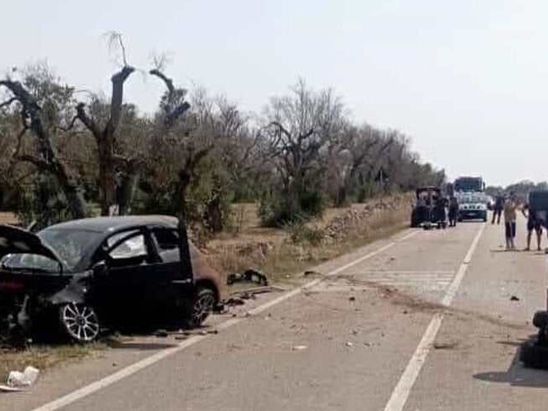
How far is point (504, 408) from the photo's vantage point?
1000 cm

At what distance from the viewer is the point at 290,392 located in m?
10.8

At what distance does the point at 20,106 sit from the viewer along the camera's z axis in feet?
106

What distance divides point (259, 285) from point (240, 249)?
635 centimetres

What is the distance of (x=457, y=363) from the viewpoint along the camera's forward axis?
12.9m

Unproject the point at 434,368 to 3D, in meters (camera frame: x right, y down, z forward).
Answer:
(1.83, 1.86, 12.49)

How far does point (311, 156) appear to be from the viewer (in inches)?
2806

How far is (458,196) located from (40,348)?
5539cm

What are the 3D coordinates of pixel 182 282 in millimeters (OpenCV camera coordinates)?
(-1318, 1110, 15736)

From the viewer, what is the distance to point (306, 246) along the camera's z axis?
3619cm

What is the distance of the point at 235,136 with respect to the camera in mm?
67014

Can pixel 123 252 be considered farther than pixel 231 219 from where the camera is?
No

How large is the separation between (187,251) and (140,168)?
58.3 feet

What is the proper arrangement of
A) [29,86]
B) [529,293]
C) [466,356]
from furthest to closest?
[29,86], [529,293], [466,356]

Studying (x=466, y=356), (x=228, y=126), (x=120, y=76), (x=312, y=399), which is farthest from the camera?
(x=228, y=126)

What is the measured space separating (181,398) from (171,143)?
2737 cm

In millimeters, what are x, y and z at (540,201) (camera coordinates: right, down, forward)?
(3732, -58, 15404)

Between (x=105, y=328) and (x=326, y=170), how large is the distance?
202 ft

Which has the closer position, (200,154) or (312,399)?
(312,399)

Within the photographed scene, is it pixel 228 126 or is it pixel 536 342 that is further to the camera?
pixel 228 126

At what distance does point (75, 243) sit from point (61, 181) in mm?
13729

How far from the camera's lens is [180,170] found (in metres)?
37.6

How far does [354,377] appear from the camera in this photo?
11.8 metres
